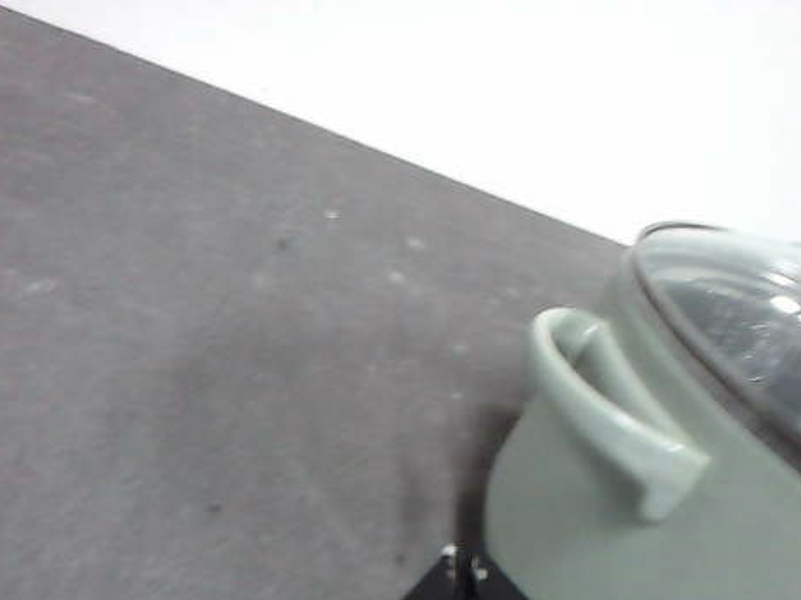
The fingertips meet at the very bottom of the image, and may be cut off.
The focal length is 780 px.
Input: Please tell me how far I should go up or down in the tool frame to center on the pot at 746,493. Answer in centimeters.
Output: down 2 centimeters
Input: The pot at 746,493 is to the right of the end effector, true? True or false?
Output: true
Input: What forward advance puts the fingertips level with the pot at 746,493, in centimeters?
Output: 7 centimeters
